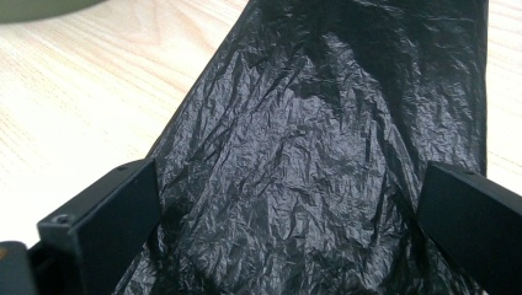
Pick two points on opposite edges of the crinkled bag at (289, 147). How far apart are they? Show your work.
Physical span ≈ 14.1 cm
Opposite edges: (152, 147), (485, 147)
Span in the image = 485 − 152 = 333 px
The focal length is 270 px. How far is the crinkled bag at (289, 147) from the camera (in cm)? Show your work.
Distance = focal length × physical span / span in the image = 270 × 14.1 / 333 = 11.4 cm
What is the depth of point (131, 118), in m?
0.118
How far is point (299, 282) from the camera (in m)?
0.091
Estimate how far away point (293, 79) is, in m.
0.132
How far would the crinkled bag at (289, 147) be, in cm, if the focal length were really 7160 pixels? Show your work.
Distance = focal length × physical span / span in the image = 7160 × 14.1 / 333 = 303.2 cm
